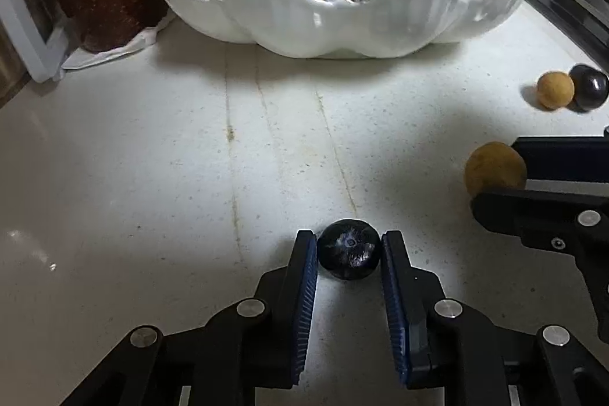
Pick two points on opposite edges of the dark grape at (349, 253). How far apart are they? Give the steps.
Real span ≈ 2.1 cm
Endpoints: (349, 219), (349, 280)
Span in pixels = 280 - 219 = 61 px
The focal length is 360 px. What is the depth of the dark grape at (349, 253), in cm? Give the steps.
Distance = focal length × real span / span in pixels = 360 × 2.1 / 61 = 12.4 cm
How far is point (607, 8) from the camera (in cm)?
23.7
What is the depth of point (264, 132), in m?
0.174
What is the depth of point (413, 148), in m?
0.166
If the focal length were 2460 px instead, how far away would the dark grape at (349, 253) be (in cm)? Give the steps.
Distance = focal length × real span / span in pixels = 2460 × 2.1 / 61 = 84.7 cm
